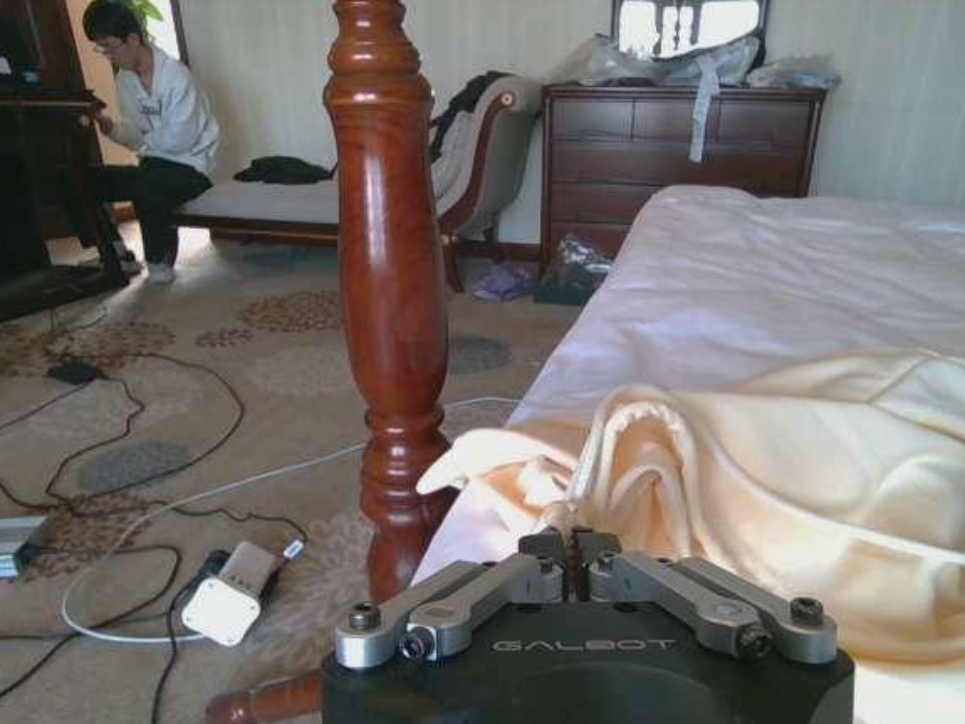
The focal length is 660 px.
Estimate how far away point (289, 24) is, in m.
3.471
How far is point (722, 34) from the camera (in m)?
3.023
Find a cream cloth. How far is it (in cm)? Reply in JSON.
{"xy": [885, 484], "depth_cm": 26.9}
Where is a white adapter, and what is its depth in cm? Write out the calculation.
Location: (220, 610)
Edge pixels: (205, 636), (263, 549)
Apparent span = √((263 - 205)² + (636 - 549)²) = 105 px
Actual span ≈ 16.9 cm
Depth = focal length × actual span / apparent span = 660 × 16.9 / 105 = 106.2 cm
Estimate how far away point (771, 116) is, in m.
2.716
